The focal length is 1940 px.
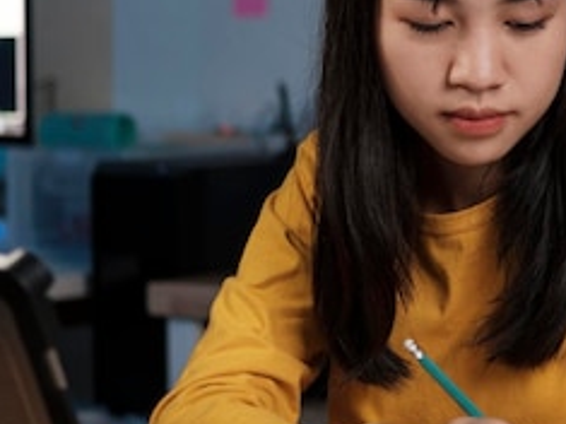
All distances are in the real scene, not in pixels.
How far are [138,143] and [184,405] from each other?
2144 mm

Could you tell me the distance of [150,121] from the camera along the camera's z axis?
138 inches

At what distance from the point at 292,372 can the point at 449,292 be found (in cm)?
13

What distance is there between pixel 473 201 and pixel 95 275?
5.33ft

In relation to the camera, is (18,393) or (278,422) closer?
(18,393)

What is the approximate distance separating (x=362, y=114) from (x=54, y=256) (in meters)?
1.96

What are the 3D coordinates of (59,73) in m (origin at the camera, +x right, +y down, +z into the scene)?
(-0.42, -0.26, 3.64)

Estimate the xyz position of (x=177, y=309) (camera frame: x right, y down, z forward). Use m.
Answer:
(-0.14, 0.13, 2.61)

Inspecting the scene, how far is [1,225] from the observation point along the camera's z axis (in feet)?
11.5

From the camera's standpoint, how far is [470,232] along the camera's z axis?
139cm

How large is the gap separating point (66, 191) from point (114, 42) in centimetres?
34

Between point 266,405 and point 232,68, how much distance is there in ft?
6.75

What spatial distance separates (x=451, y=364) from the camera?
4.61 feet

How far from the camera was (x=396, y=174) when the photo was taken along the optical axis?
141 centimetres

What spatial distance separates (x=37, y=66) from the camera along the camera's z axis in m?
3.67

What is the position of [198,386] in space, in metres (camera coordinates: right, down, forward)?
(-0.06, 0.12, 1.36)

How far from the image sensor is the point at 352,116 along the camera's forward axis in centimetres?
140

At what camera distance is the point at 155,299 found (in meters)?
2.63

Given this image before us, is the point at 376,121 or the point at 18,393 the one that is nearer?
the point at 18,393

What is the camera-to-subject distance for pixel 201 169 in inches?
114
